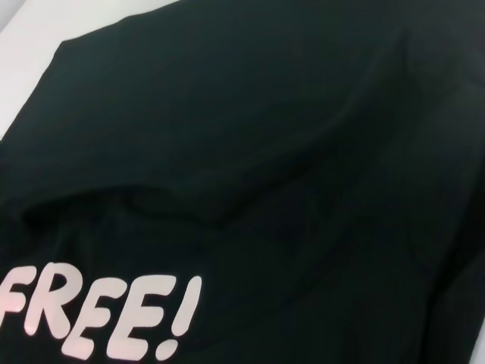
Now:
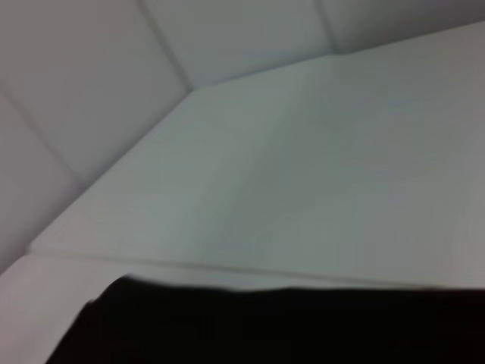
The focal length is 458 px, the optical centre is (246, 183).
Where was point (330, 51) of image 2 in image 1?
out of view
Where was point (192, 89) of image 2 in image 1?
out of view
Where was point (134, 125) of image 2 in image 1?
out of view
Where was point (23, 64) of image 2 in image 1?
out of view
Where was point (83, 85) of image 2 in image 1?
out of view
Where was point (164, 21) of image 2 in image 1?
out of view
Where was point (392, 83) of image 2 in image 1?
out of view
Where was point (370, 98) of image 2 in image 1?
out of view
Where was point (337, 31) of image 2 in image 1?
out of view
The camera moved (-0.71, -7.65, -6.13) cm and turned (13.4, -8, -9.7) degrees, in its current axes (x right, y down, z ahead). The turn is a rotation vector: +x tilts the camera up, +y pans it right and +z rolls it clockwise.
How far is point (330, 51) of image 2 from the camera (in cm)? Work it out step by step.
In image 1: out of view, so can't triangulate
Depth ~ 93.3 cm
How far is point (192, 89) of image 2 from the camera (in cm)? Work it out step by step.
In image 1: out of view, so can't triangulate
Depth ~ 115.2 cm
